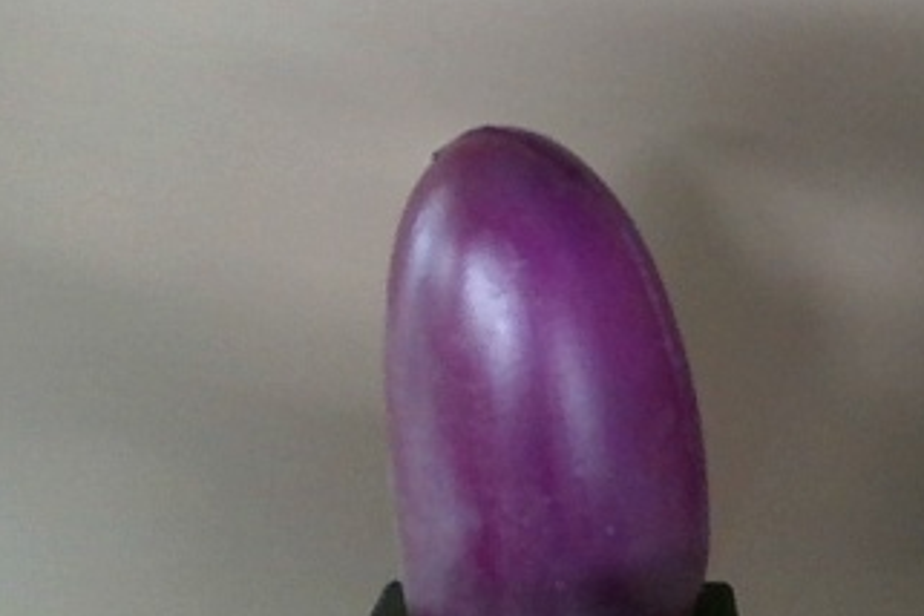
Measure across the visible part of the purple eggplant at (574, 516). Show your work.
Real size ≈ 3.7 cm
Edge pixels: (397, 518), (705, 515)
Size in the image = √((705 - 397)² + (518 - 515)²) = 308 px
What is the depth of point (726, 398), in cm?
20.9
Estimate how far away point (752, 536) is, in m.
0.22
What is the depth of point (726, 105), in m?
0.19
